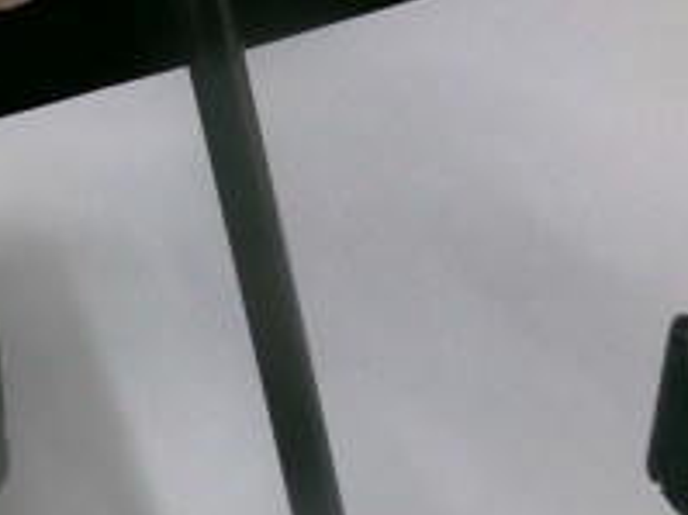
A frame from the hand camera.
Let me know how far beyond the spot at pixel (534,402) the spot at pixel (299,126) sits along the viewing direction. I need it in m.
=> About 0.177 metres
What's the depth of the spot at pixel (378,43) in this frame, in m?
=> About 0.495 metres
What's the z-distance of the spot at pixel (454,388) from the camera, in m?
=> About 0.241 metres
